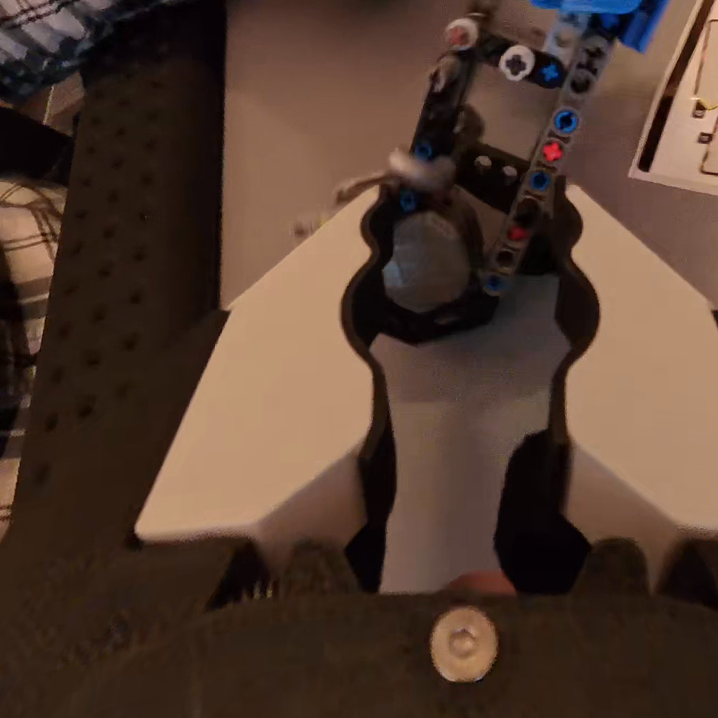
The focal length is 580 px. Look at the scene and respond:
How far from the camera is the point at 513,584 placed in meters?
0.174

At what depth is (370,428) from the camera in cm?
7.7

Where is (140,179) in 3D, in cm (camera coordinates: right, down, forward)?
(-10.5, -9.4, 30.2)

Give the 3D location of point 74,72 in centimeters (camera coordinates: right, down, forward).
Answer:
(-18.1, -19.2, 38.9)

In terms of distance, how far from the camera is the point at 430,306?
15.1cm

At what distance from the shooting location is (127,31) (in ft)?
1.164

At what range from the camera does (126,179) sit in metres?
0.309

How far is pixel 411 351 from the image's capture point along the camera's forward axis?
0.693ft

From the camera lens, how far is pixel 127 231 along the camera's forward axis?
296mm

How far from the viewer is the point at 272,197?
27.4cm

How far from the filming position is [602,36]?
110 millimetres
